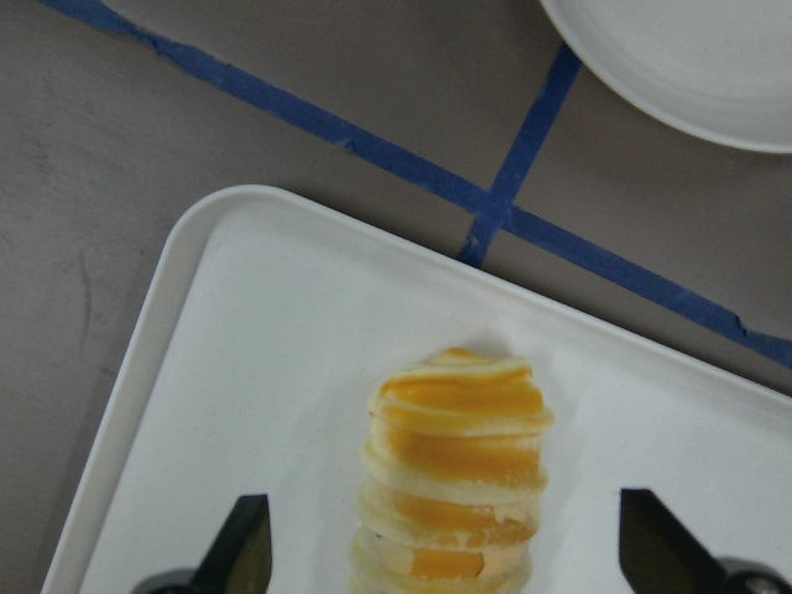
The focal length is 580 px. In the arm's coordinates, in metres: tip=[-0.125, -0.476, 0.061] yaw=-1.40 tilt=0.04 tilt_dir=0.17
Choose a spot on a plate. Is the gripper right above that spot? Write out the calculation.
Plate: pixel (285, 306)
Where the gripper would land: (434, 465)
Offset right in the image ≈ -0.054 m
Offset up in the image ≈ 0.051 m
Image right, in the arm's axes = (cos(yaw), sin(yaw)) = (cos(-1.40), sin(-1.40)) = (0.170, -0.985)
Image up, in the arm's axes = (-sin(yaw), cos(yaw)) = (0.985, 0.170)
Move = offset right × image right + offset up × image up = -0.054 × (0.170, -0.985) + 0.051 × (0.985, 0.170) = (0.041, 0.062) m
Goal = tip + move = (-0.125, -0.476) + (0.041, 0.062) = (-0.084, -0.414) m
Length of the move = √(0.041² + 0.062²) = 0.074 m
Lined up (within 0.02 m)? 0.074 ≥ 0.02, so no
